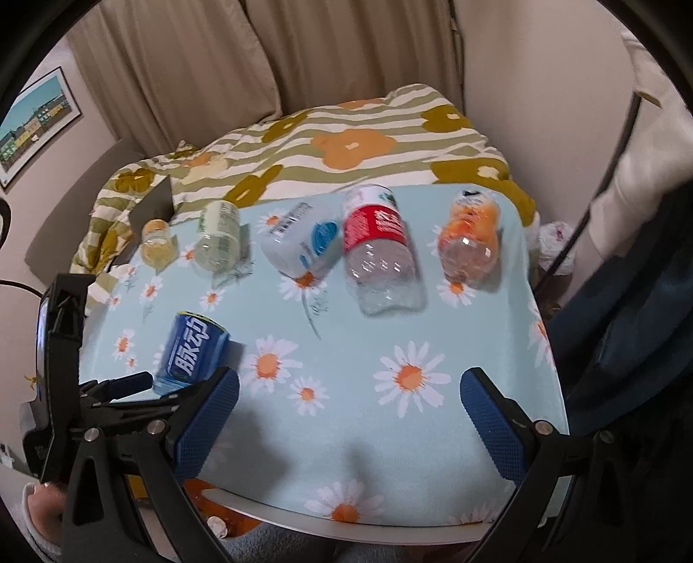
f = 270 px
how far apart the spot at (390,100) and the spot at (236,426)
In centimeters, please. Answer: 140.0 centimeters
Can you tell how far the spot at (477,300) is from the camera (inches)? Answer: 9.4 inches
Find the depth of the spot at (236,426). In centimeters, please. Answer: 21.6 centimeters
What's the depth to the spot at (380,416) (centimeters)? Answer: 20.0 centimeters
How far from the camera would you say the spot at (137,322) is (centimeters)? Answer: 32.7 centimeters
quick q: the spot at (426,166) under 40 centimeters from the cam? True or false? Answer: false
